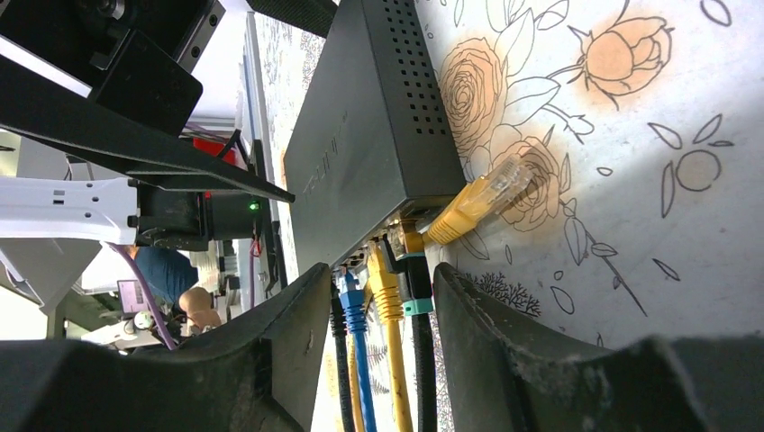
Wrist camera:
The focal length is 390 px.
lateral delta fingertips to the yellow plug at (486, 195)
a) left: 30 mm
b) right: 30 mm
b
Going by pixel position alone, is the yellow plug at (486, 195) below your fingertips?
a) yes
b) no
b
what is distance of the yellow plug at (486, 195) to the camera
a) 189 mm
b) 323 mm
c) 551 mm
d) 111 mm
d
